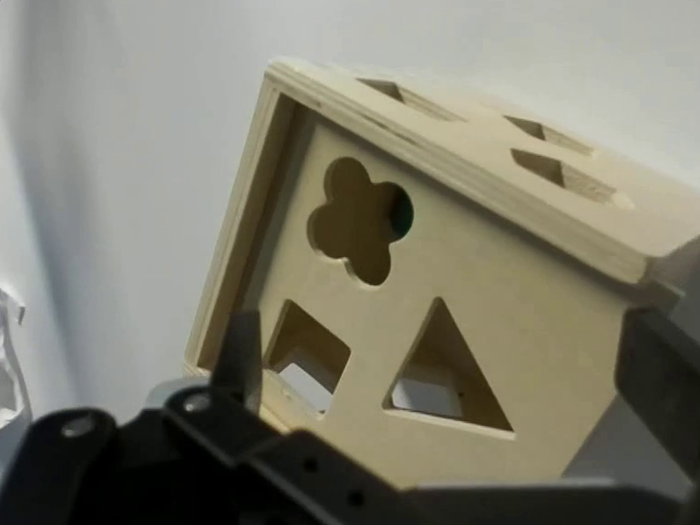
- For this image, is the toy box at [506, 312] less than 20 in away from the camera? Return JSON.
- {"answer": true}
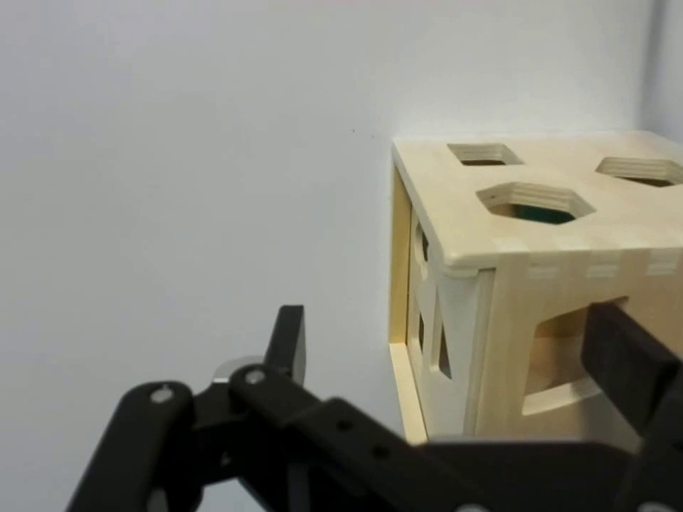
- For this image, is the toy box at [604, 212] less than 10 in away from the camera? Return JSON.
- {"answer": true}
